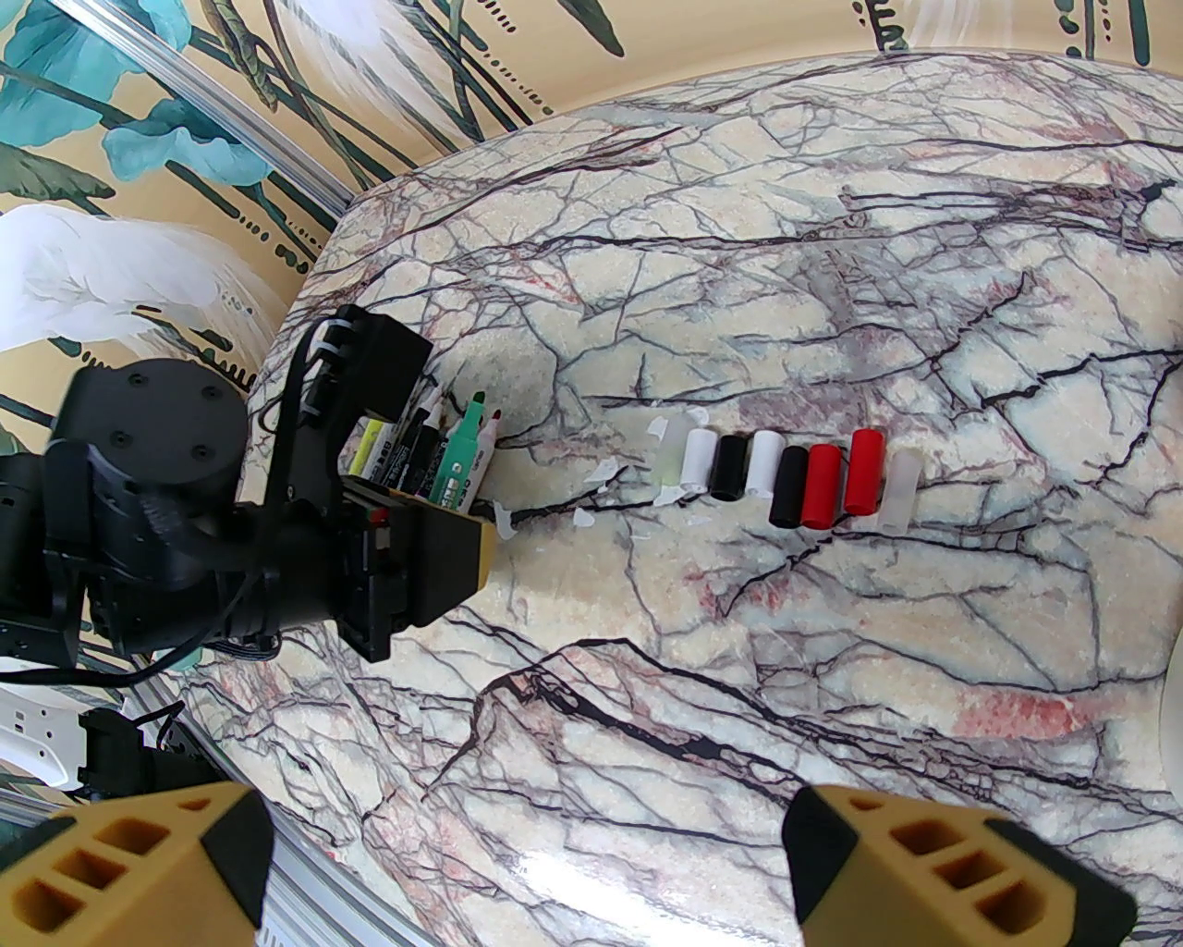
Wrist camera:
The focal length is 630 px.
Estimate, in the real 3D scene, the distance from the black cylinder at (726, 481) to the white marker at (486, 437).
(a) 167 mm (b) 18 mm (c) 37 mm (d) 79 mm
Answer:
(a) 167 mm
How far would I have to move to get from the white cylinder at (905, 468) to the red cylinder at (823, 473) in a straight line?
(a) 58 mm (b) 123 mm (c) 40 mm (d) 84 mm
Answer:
(c) 40 mm
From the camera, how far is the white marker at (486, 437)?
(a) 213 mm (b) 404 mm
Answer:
(b) 404 mm
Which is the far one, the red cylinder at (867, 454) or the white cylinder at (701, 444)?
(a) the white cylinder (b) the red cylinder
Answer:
(a) the white cylinder
